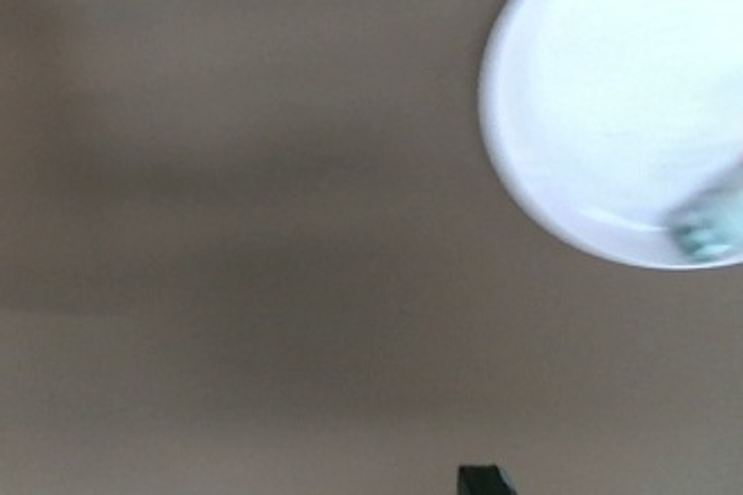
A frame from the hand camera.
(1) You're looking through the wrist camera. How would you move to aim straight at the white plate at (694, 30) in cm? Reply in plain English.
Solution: 22.2 centimetres to the right and 9.4 centimetres up to line up with the white plate at (694, 30).
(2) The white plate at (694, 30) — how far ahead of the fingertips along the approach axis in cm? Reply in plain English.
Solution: Roughly 26.6 centimetres.
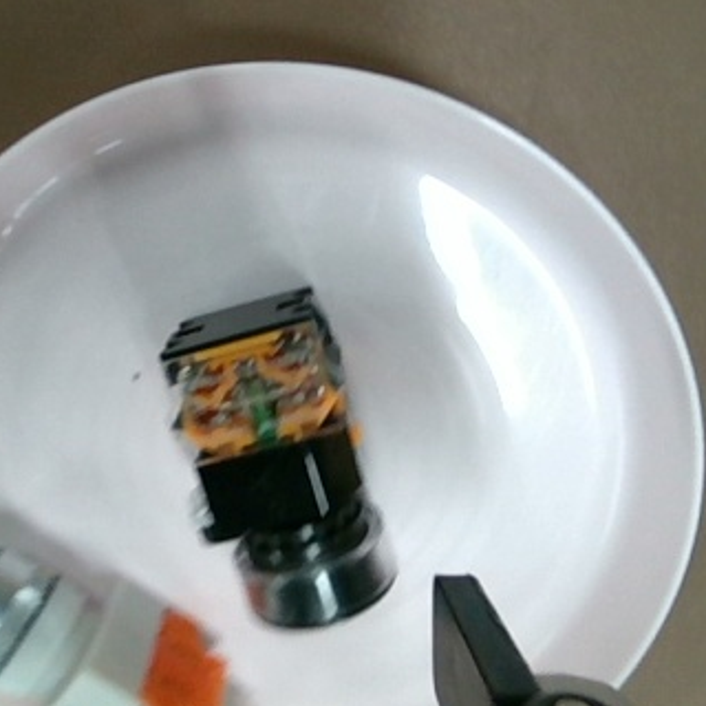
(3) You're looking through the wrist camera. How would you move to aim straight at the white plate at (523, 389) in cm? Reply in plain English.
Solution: 7.6 centimetres to the right and 3.2 centimetres up to line up with the white plate.
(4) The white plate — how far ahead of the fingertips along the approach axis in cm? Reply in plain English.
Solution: Roughly 3.1 centimetres.
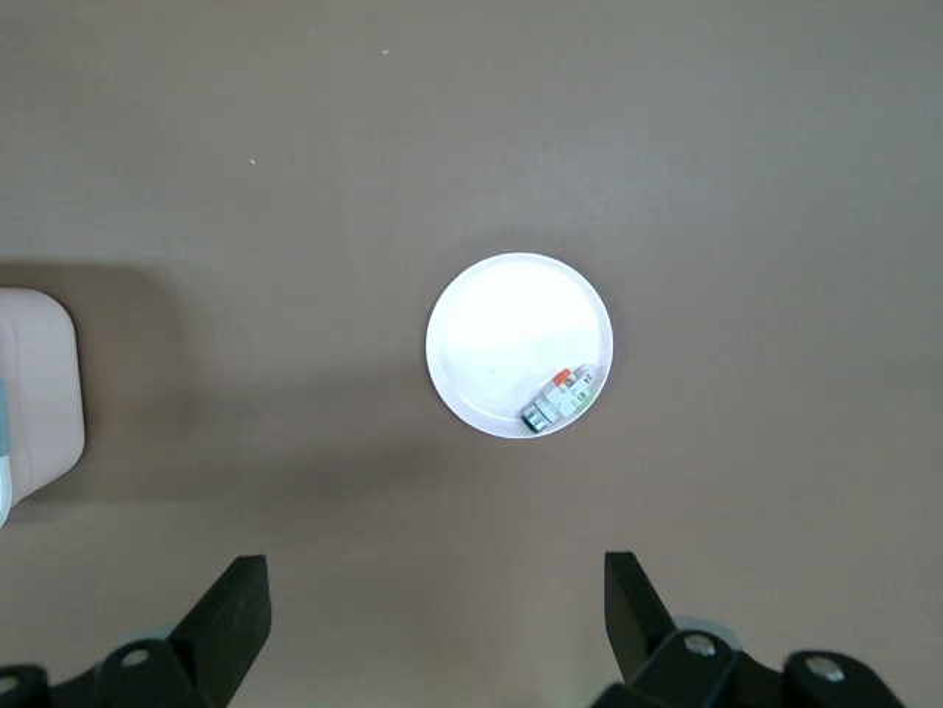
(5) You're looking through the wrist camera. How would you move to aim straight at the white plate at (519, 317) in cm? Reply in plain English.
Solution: 5.9 centimetres to the right and 5.0 centimetres up to line up with the white plate.
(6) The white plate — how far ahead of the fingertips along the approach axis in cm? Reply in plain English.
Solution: Roughly 41.5 centimetres.
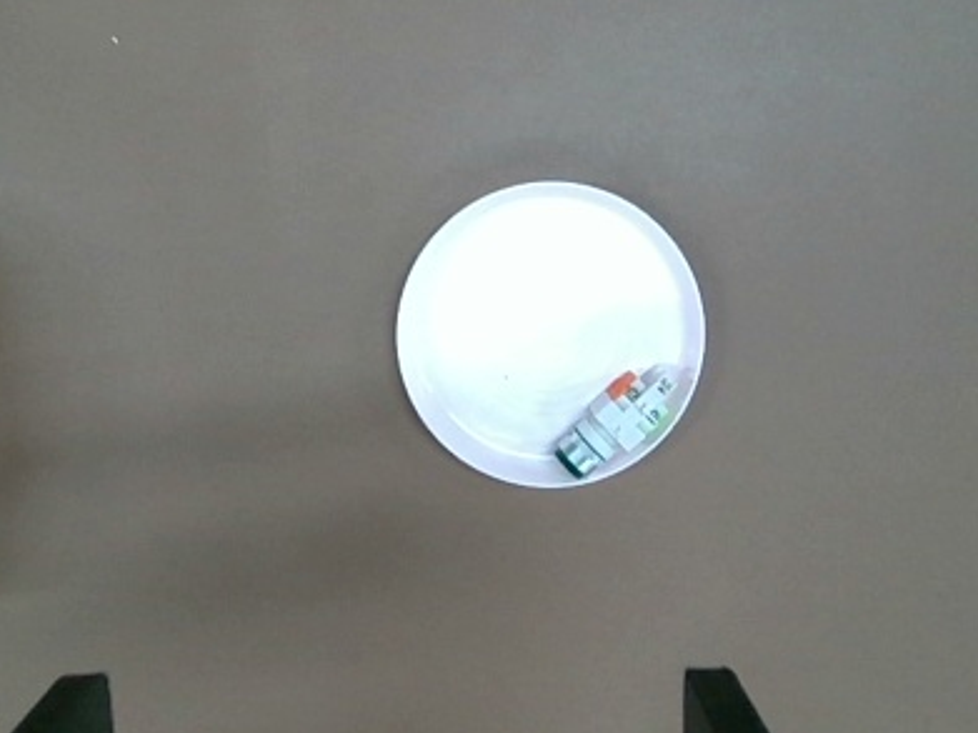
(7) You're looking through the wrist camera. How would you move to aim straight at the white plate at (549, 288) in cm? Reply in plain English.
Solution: 6.7 centimetres to the right and 3.9 centimetres up to line up with the white plate at (549, 288).
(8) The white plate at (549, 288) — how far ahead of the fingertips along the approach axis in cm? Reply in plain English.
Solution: Roughly 43.3 centimetres.
